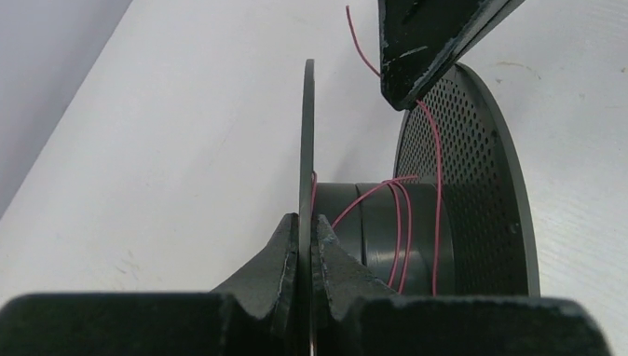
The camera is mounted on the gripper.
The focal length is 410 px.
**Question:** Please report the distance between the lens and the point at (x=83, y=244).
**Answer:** ~45.8 centimeters

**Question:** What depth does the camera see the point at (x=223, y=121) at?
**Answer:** ~42.5 centimeters

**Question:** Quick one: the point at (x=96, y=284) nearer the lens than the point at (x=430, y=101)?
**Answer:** Nope

